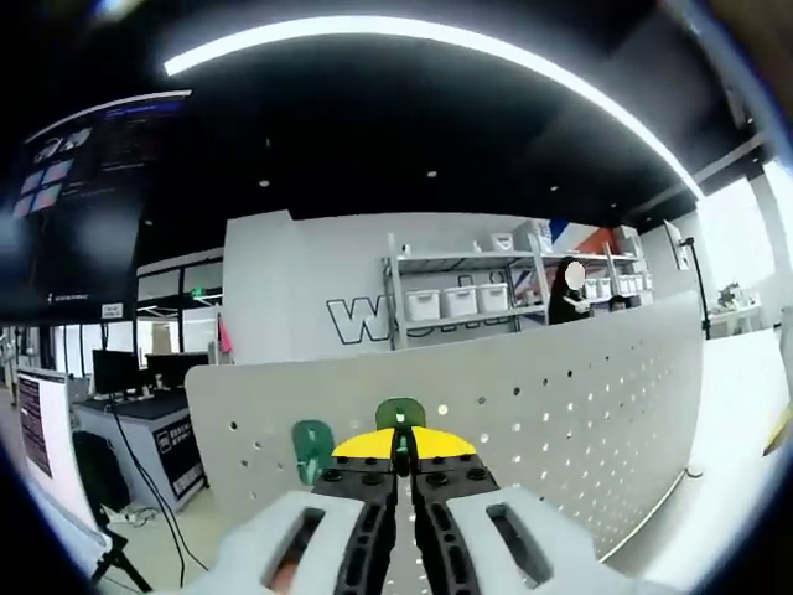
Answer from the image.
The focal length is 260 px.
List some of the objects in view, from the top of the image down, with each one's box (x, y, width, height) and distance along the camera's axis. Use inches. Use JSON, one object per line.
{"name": "white storage bin", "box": [480, 232, 34, 20], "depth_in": 98.0}
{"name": "gray metal shelf", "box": [396, 252, 242, 23], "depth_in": 97.6}
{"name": "white storage bin", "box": [598, 278, 14, 21], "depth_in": 105.6}
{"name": "white storage bin", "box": [584, 279, 14, 21], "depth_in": 105.5}
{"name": "white storage bin", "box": [477, 283, 32, 31], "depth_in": 88.2}
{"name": "white storage bin", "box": [442, 286, 35, 31], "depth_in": 86.1}
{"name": "white storage bin", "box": [405, 290, 35, 32], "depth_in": 82.9}
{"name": "white pegboard", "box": [187, 293, 516, 300], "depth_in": 6.3}
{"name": "green plastic holder", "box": [291, 420, 44, 66], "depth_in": 5.1}

